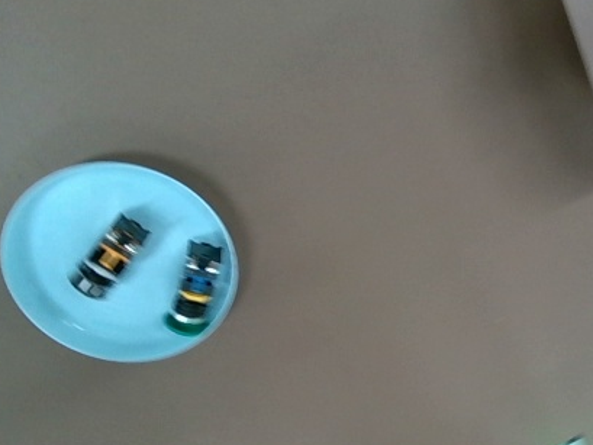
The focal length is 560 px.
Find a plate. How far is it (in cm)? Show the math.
Position in the image: (61, 216)
Opposite edges: (0, 262), (237, 262)
Apparent size = 237 - 0 = 237 px
Physical size ≈ 19.1 cm
Distance = focal length × physical size / apparent size = 560 × 19.1 / 237 = 45.1 cm
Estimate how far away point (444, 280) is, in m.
0.559
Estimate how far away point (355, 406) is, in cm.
60.3
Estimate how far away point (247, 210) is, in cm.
49.5
